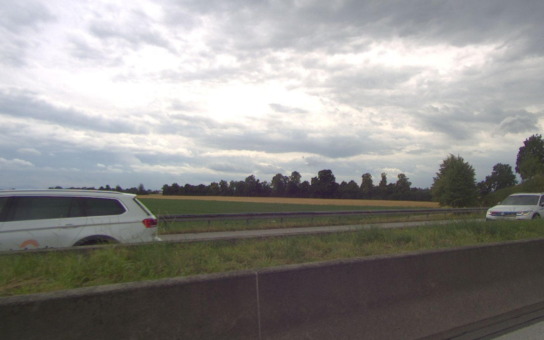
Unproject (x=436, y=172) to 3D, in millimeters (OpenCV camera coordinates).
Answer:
(26859, 410, 54200)

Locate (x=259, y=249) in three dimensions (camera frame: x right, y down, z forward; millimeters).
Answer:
(-138, 853, 3728)

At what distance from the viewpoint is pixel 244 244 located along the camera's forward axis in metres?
3.95

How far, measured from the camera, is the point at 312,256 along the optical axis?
11.7ft

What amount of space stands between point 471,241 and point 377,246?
62.7 inches

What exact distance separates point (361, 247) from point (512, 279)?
217 centimetres

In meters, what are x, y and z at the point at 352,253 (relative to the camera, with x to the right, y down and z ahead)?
(0.87, 0.86, 3.57)

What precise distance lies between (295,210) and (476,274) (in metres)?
3.98

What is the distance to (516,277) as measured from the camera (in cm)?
433

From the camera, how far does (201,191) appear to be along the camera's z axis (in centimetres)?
648

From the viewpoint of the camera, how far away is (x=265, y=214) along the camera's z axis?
6911 mm

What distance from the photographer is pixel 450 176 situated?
142ft

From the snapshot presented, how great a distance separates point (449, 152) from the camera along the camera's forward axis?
52.6 metres

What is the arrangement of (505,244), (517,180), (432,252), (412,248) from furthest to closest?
(517,180)
(505,244)
(412,248)
(432,252)

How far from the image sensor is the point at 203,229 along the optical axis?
6.23 m

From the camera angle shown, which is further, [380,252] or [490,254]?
[490,254]

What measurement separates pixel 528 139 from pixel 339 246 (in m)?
69.4

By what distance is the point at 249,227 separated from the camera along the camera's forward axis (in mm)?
6653

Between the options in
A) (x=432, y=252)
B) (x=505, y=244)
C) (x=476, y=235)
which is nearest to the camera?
(x=432, y=252)

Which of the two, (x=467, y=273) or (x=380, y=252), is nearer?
(x=380, y=252)

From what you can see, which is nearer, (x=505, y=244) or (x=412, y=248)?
(x=412, y=248)

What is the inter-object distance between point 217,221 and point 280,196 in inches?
64.8

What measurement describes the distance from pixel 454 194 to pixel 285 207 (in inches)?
1664
